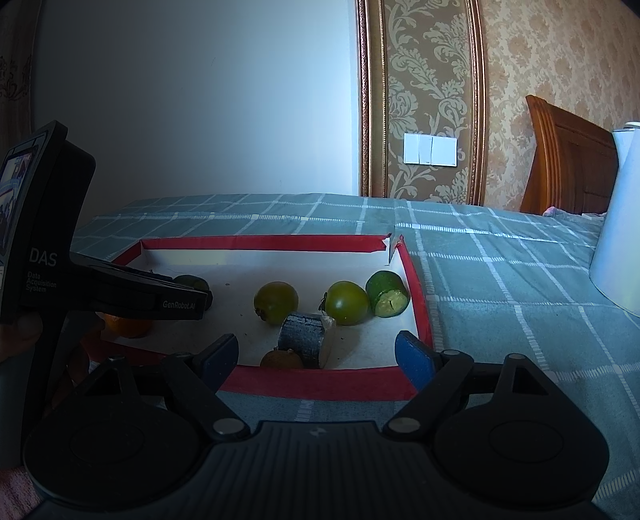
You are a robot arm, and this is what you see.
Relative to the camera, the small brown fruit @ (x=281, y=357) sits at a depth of 17.4 centimetres.
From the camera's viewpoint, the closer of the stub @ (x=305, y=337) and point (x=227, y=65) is the stub @ (x=305, y=337).
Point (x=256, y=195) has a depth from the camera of 65.4 centimetres.
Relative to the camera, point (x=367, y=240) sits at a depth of 32.0 centimetres.
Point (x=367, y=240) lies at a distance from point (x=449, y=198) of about 66.7 centimetres.
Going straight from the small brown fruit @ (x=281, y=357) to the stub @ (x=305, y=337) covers 2.0 centimetres.
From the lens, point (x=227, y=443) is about 5.0 centimetres away.
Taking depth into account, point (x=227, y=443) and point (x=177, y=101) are 98.5 centimetres apart.
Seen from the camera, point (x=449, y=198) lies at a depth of 85.1 centimetres.
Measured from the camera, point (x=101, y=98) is 70.4 centimetres away.
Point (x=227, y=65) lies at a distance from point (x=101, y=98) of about 47.6 centimetres.
